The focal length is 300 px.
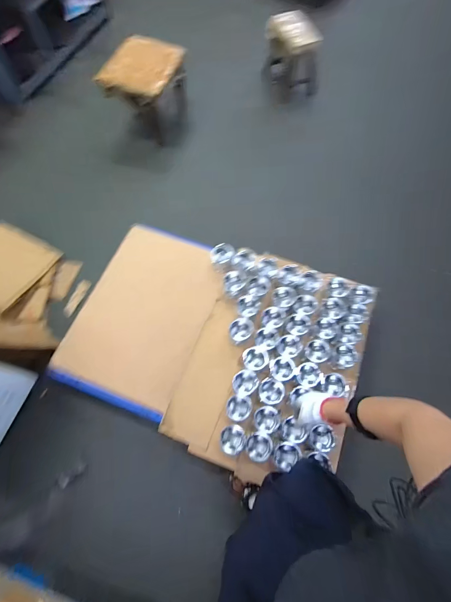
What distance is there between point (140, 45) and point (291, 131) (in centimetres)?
110.4

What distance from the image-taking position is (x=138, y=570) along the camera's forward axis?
1.218 meters

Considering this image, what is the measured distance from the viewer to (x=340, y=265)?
199.5 cm

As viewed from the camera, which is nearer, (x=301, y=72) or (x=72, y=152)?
(x=72, y=152)

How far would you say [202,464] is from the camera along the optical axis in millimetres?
1334

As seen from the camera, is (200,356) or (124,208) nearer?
(200,356)

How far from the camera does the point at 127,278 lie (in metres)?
1.697

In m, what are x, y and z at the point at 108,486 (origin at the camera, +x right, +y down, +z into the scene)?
(-0.499, 0.791, 1.291)

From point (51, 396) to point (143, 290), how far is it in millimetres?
703

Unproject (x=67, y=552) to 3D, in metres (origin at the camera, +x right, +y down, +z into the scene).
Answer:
(-0.625, 0.996, 1.200)

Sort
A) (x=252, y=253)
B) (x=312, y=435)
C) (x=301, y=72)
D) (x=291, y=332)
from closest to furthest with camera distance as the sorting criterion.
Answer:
(x=312, y=435) < (x=291, y=332) < (x=252, y=253) < (x=301, y=72)

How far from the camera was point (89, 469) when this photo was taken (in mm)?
1278

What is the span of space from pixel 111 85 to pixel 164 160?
0.494 metres

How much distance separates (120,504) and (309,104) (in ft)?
8.980

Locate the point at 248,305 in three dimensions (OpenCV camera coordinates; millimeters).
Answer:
(99, 21, 1308)

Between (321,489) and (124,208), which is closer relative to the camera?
(321,489)

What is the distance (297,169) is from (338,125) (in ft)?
1.313

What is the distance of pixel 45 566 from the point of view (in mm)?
1176

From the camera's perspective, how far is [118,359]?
1817 mm

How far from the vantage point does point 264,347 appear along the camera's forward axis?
4.054 ft

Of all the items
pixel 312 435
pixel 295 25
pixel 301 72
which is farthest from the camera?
pixel 301 72

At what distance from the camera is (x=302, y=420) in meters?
0.637

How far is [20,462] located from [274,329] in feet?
3.938
